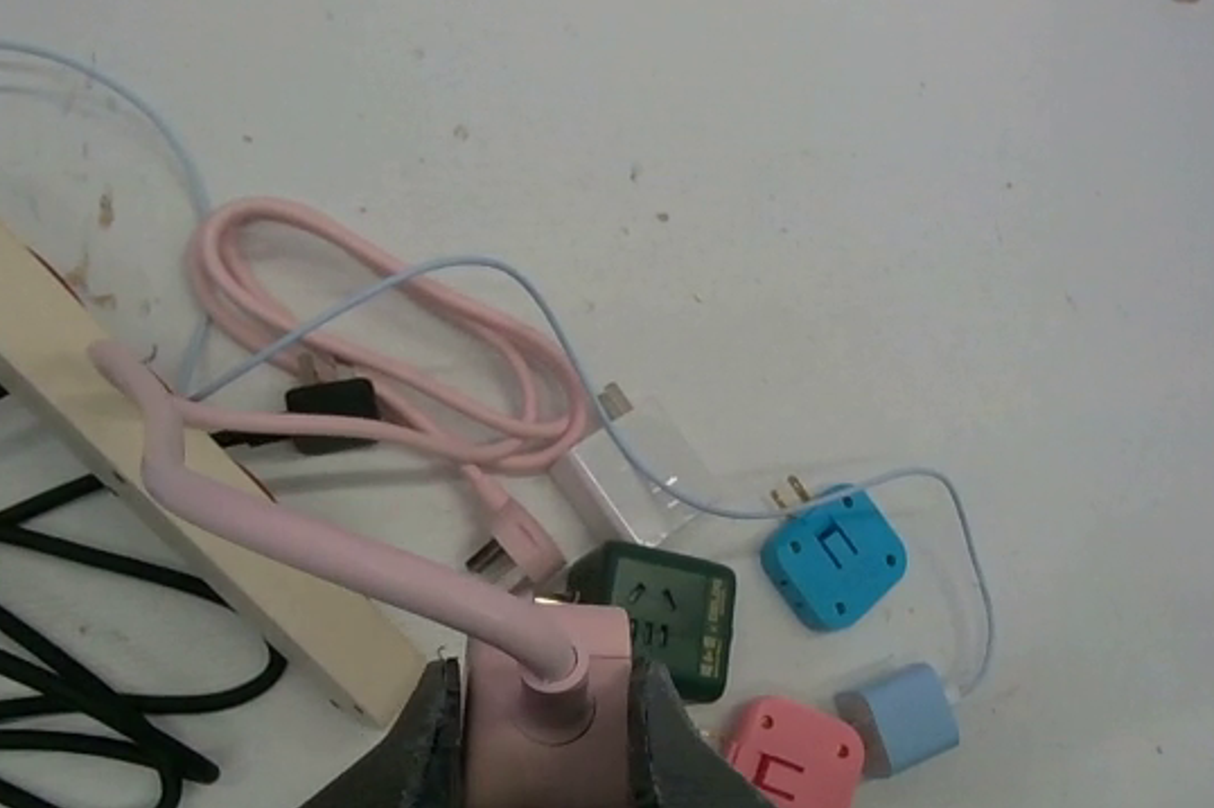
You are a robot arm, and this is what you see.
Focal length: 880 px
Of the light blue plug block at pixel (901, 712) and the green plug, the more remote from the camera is the light blue plug block.
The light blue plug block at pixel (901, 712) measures 1.7 in across.
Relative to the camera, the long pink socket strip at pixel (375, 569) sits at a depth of 4.5 in.
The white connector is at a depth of 14.8 in.
